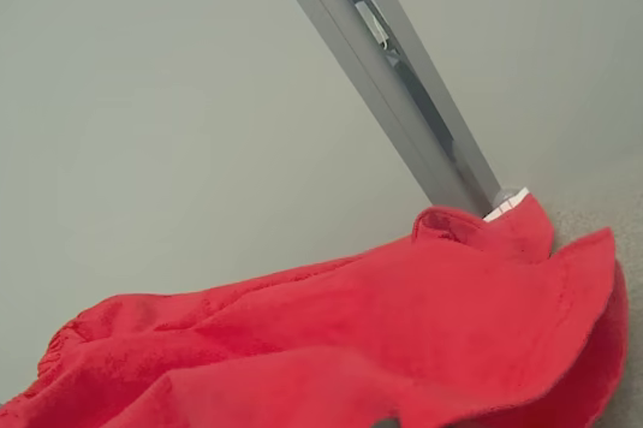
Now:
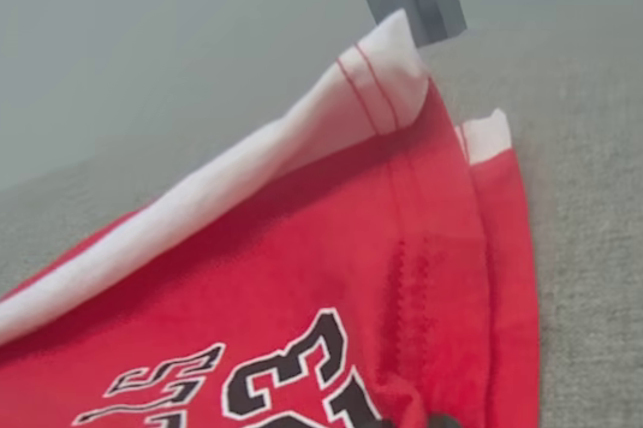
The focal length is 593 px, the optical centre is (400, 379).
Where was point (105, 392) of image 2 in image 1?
out of view
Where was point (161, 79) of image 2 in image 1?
[262, 267]
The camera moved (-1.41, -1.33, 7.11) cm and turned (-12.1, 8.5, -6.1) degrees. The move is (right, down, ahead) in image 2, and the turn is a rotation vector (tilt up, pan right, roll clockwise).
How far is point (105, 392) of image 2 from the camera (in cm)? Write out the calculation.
In image 1: out of view, so can't triangulate
Depth ≈ 14.5 cm
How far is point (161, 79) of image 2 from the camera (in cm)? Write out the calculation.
In image 1: (262, 267)
Lens distortion: small
Without the rotation = (262, 267) rotated by (12.1, -8.5, 6.1) degrees = (173, 99)
Shift in y = 99 − 79 = 20 px
Pixels from centre = 99 − 379 = -280 px
Depth = (focal length × move down − pixels from centre × move ahead) ÷ shift = (593 × (-1.33) − (-280) × 7.11) ÷ 20 = (-788.69 − (-1990.8)) ÷ 20 = 1202.11 ÷ 20 = 60.1 cm
